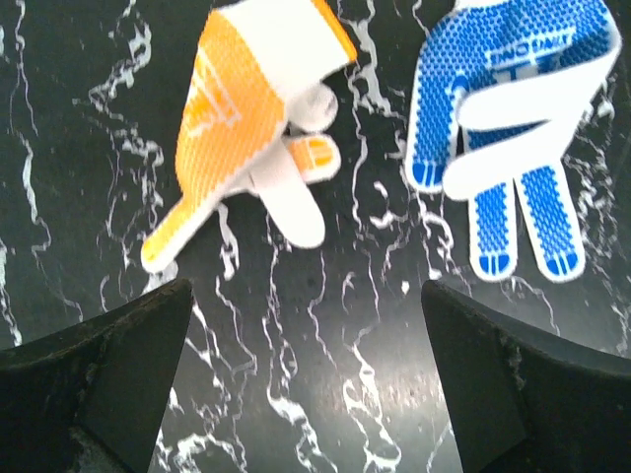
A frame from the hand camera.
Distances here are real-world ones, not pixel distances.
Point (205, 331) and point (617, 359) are 24.8 cm apart.
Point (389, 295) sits 26.4 cm from the camera.
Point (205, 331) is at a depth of 27.9 cm.
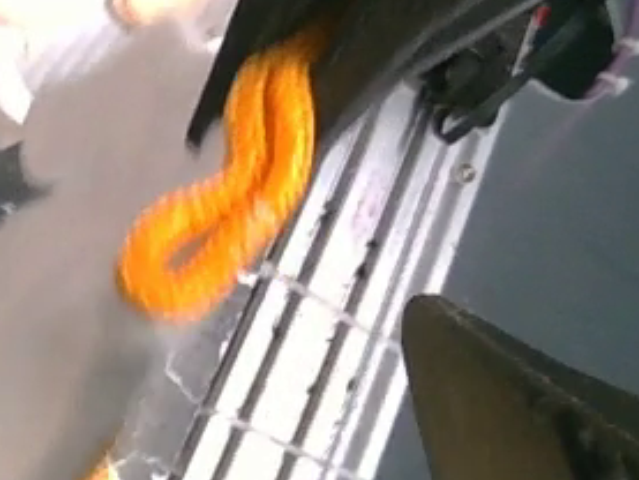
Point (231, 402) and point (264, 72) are 30.9 cm apart.
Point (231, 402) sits 41.1 cm from the camera.
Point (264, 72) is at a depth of 11.9 cm.
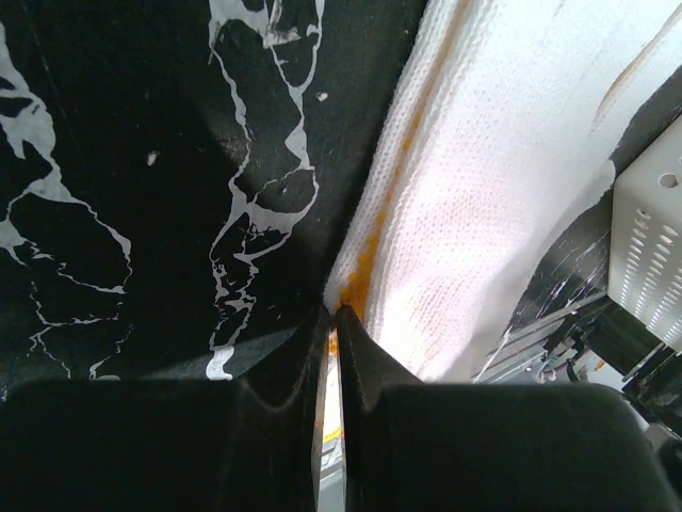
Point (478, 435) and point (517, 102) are 11.2 cm apart.
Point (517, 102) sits 11.8 cm from the camera.
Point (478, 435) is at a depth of 3.2 cm.
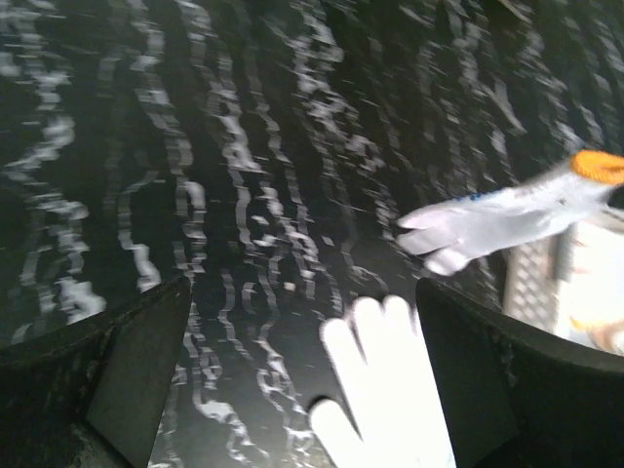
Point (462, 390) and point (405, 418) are 28.9 cm apart.
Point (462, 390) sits 10.5 cm from the camera.
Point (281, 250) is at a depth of 36.3 cm.
